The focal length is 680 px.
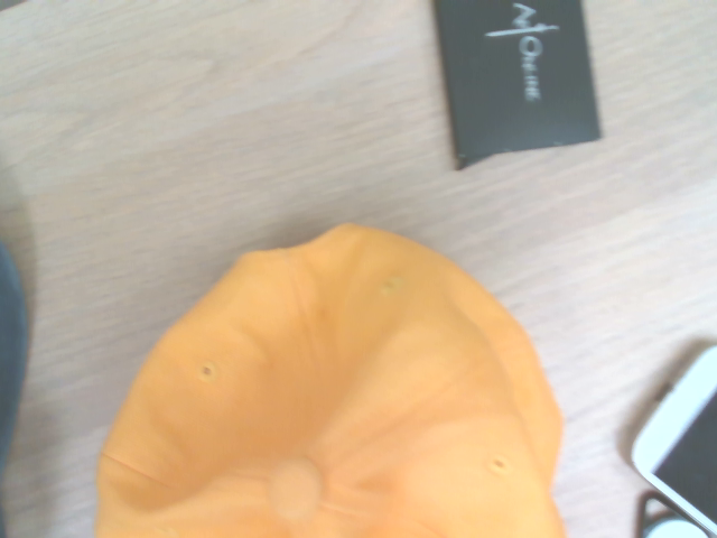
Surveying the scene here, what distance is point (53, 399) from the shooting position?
0.281m

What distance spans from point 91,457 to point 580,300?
213 millimetres

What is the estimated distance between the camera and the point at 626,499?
0.292 metres

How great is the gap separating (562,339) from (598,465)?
0.056 metres

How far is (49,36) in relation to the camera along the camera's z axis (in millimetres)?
275

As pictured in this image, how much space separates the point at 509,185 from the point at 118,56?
168 mm

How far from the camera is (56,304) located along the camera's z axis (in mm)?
279

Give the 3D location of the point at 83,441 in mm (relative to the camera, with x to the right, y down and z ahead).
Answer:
(-114, 73, 282)

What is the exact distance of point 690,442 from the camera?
0.288m

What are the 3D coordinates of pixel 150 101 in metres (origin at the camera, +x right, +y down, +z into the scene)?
(-0.085, -0.065, 0.277)

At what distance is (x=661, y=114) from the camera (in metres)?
0.285

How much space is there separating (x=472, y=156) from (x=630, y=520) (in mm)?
169

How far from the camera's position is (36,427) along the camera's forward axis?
0.923ft

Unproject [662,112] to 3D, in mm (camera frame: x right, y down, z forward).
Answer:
(126, -62, 285)

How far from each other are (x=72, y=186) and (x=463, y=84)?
16.4 centimetres

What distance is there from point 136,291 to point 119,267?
1.2 centimetres

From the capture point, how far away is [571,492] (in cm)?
29.1

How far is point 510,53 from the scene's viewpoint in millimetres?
277
